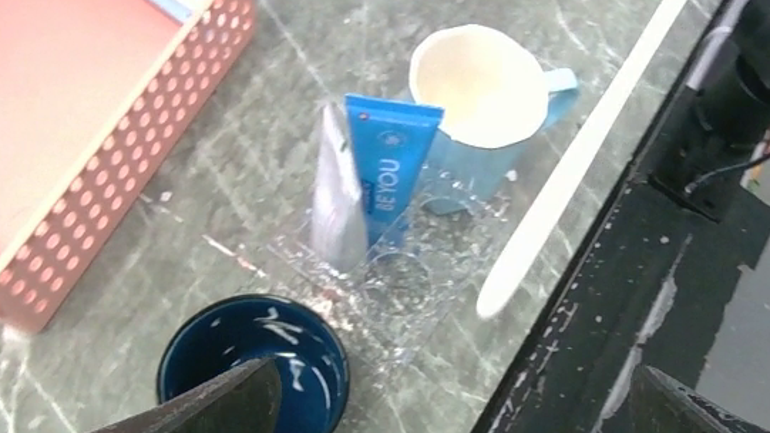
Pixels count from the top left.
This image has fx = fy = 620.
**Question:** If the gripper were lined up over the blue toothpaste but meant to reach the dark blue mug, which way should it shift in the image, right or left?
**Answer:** left

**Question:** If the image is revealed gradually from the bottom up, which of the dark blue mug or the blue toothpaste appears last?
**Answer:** the blue toothpaste

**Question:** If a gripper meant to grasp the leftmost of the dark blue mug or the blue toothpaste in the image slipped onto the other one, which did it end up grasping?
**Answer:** the blue toothpaste

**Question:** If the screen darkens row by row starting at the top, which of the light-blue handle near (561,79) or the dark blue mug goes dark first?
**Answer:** the light-blue handle

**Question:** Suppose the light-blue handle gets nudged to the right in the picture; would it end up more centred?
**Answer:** no

